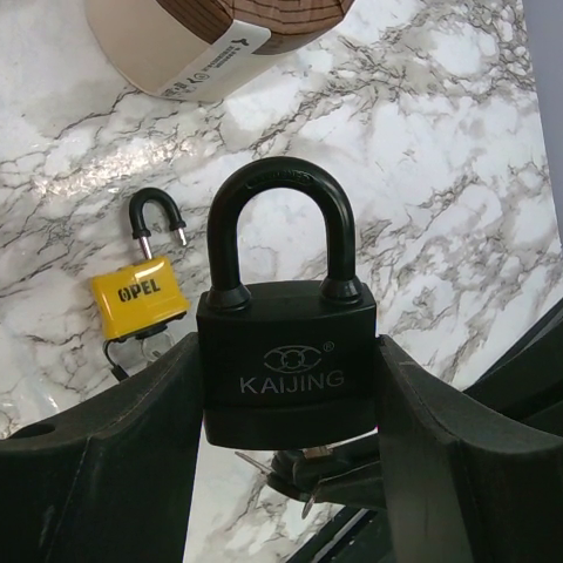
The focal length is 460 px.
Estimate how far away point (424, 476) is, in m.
0.080
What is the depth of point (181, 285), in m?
0.295
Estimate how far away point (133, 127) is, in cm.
27.1
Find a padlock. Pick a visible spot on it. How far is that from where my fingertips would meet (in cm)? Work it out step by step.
Where the fingertips would meet: at (291, 345), depth ≈ 14.9 cm
Padlock: at (286, 346), depth ≈ 13.0 cm
Forward = object depth - fingertip depth = 13.0 - 14.9 = -1.9 cm
Right of the fingertips ≈ -0.1 cm
Down from the fingertips ≈ -0.2 cm
Distance = √(forward² + right² + down²) = √((-1.9)² + (-0.1)² + (-0.2)²) = 1.9 cm
